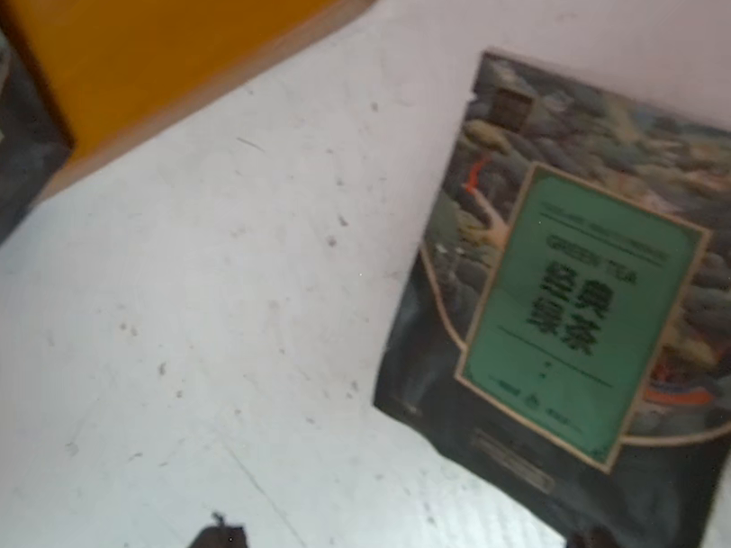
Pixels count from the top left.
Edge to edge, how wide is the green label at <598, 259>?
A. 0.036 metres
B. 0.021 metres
A
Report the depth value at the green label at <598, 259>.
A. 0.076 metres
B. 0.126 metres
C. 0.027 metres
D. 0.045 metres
B
